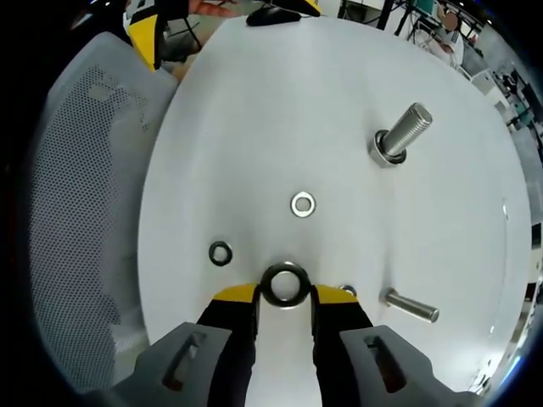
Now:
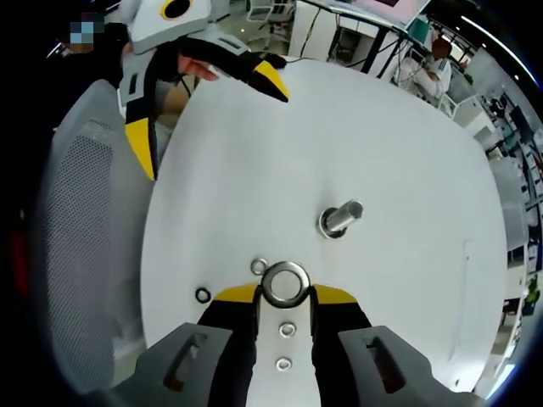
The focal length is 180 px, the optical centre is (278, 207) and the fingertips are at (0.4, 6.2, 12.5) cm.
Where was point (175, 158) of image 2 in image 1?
[184, 102]
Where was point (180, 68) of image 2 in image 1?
[190, 7]
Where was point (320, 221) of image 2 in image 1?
[375, 144]
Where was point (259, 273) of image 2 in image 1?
[301, 215]
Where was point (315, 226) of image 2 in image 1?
[368, 151]
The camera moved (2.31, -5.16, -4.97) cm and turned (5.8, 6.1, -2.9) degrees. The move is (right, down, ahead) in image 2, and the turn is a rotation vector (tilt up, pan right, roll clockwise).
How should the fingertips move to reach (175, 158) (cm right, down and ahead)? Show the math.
In image 1: (184, 102)
Lens distortion: too large to triangulate
Depth ≈ 21.5 cm
Right of the camera ≈ -14.3 cm
Down from the camera ≈ -6.7 cm
From the fingertips = (right, down, depth) − fingertips = (-14.3, -6.7, 21.5) − (0.4, 6.2, 12.5) = (-14.7, -12.9, 9.0) cm
If I closed now, would that point be between the fingertips? no
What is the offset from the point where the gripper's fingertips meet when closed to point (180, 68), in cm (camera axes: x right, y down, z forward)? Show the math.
In image 1: (190, 7)
Lens distortion: too large to triangulate
Depth ≈ 13.2 cm
Right of the camera ≈ -10.8 cm
Down from the camera ≈ -15.4 cm
From the fingertips = (right, down, depth) − fingertips = (-10.8, -15.4, 13.2) − (0.4, 6.2, 12.5) = (-11.2, -21.6, 0.7) cm
If I closed now, would that point be between the fingertips? no
